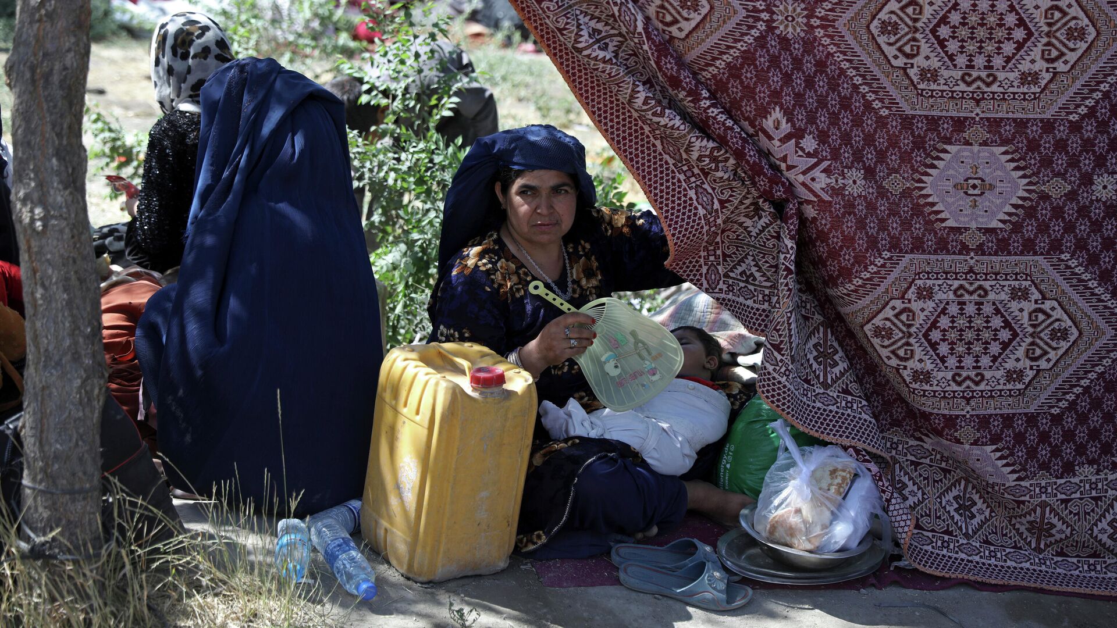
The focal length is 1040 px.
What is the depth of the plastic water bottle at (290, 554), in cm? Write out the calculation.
Opposite edges: (298, 518), (292, 580)
Real size ≈ 16.6 cm
Size in the image = sqrt((298 - 292)^2 + (580 - 518)^2) = 62 px
Distance = focal length * real size / size in the image = 1040 * 16.6 / 62 = 278.5 cm
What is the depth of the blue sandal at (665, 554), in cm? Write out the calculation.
Opposite edges: (611, 560), (715, 551)
Real size ≈ 31.8 cm
Size in the image = sqrt((715 - 611)^2 + (560 - 551)^2) = 104 px
Distance = focal length * real size / size in the image = 1040 * 31.8 / 104 = 318.0 cm
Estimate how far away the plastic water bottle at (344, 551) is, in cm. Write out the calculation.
Opposite edges: (348, 501), (367, 600)
Real size ≈ 28.4 cm
Size in the image = sqrt((367 - 348)^2 + (600 - 501)^2) = 101 px
Distance = focal length * real size / size in the image = 1040 * 28.4 / 101 = 292.4 cm
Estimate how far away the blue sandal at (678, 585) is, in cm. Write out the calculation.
Opposite edges: (619, 570), (752, 593)
Real size ≈ 38.9 cm
Size in the image = sqrt((752 - 619)^2 + (593 - 570)^2) = 135 px
Distance = focal length * real size / size in the image = 1040 * 38.9 / 135 = 299.7 cm
